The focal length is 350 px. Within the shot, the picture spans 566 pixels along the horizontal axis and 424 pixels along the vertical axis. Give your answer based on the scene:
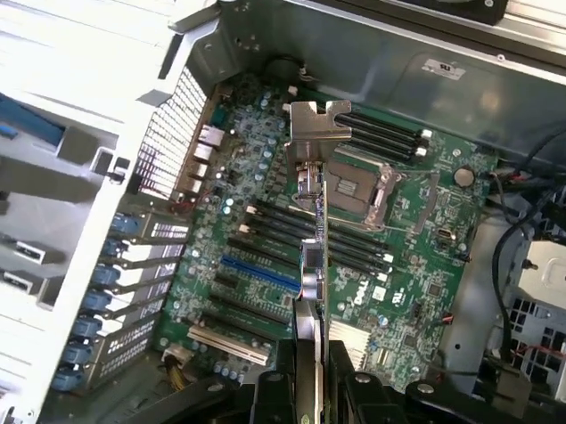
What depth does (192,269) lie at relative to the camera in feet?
1.237

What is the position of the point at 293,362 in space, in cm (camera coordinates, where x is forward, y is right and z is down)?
(11.4, 0.4, 5.0)

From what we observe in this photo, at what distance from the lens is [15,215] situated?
1.335ft

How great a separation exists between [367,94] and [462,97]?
9.5 centimetres

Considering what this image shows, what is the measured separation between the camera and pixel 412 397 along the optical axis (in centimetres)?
8.9

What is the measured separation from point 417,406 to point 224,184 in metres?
0.320

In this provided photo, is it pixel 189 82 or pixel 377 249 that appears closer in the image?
pixel 189 82

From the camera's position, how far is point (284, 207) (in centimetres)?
37.6

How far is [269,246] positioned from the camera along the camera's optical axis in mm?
373

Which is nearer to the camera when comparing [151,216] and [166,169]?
[151,216]

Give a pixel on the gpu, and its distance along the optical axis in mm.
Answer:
[314, 257], 140 mm

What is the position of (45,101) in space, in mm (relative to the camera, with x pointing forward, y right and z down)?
(432, -296, -138)

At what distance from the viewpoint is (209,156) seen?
35.9cm

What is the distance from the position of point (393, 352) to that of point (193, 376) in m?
0.204

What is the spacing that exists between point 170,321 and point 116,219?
16.2 cm

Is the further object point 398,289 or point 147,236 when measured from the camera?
point 398,289

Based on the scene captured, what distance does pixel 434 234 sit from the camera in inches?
14.19

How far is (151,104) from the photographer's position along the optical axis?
237mm
